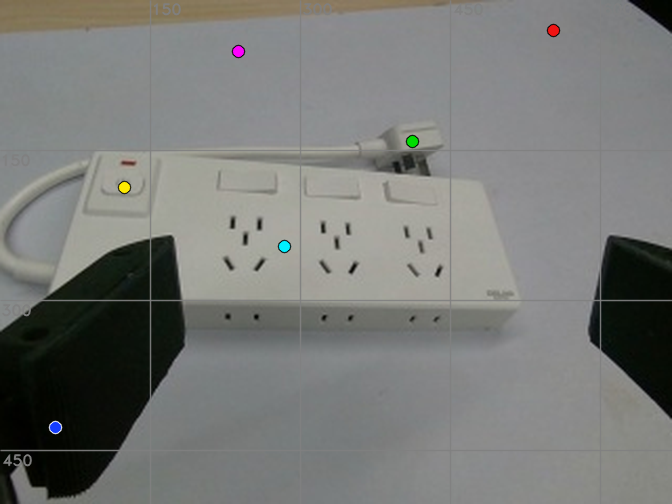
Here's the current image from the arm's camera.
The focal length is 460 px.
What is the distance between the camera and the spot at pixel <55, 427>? 6 centimetres
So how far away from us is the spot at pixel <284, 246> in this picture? 22 centimetres
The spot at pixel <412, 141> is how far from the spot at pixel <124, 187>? 16 centimetres
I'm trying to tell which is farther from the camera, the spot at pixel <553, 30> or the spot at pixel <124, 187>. the spot at pixel <553, 30>
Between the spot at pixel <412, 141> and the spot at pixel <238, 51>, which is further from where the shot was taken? the spot at pixel <238, 51>
